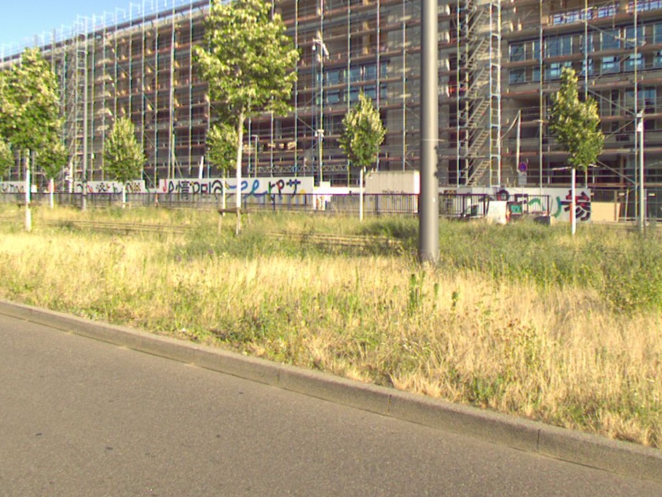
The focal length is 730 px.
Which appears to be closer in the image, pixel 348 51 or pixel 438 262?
pixel 438 262

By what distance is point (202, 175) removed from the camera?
70.5m

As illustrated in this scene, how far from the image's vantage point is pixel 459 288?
8399mm

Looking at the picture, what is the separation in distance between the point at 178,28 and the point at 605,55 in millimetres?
49060

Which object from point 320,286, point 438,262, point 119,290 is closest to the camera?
point 119,290

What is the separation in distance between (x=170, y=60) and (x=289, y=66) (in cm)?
6616

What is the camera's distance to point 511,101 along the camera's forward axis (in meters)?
50.3

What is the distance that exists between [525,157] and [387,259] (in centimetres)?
3542

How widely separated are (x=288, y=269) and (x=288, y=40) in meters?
6.08

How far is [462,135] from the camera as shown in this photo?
179ft

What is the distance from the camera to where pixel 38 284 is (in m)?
9.66

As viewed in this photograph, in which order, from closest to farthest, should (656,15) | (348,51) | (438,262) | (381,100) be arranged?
(438,262)
(656,15)
(381,100)
(348,51)

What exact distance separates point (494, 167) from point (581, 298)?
4396 cm

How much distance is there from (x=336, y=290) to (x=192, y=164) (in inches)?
2636

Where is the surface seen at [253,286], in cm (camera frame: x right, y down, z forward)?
(-109, 50, 1045)

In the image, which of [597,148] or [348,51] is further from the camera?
[348,51]

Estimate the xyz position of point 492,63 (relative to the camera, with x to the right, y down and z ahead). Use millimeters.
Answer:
(11615, -12821, 50634)

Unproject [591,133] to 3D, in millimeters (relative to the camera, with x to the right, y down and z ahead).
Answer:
(9211, -3914, 25157)

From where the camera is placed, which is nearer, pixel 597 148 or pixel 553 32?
pixel 597 148

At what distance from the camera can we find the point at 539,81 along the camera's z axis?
48026 mm

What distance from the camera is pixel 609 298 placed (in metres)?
7.95

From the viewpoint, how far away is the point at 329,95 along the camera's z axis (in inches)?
2393

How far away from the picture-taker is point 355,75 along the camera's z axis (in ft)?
192
